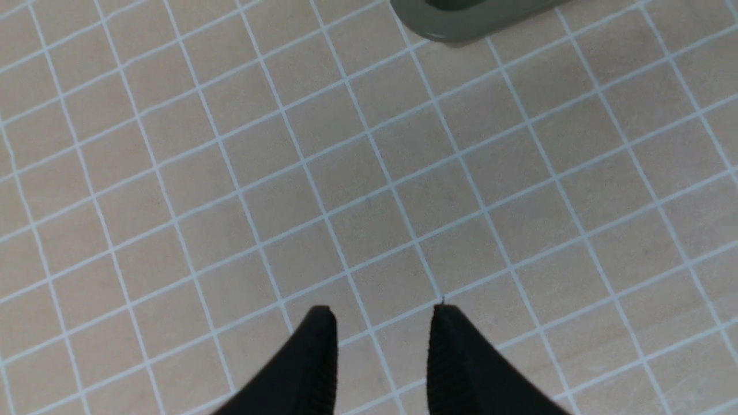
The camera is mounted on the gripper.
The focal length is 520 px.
What is the depth value of the point at column 28, row 384 (mm)? Reply in plain English. Around 349 millimeters.
Give me the direct distance from the point at column 55, row 255 to the point at column 524, row 329. In mm, please. Reply in plain English. Approximately 316 millimeters.
What's the spatial distance between the point at column 293, row 260 and the point at column 21, row 275 (mm)? Reply in plain English. They're about 192 millimeters apart.
Can you tell me which is farther away, the point at column 524, row 329 or the point at column 42, row 55? Reply in plain English. The point at column 42, row 55 is the more distant one.
Give the depth of the point at column 293, row 260 relative to the camera. In mm, please. Reply in plain English. Roughly 341 millimeters from the viewpoint.
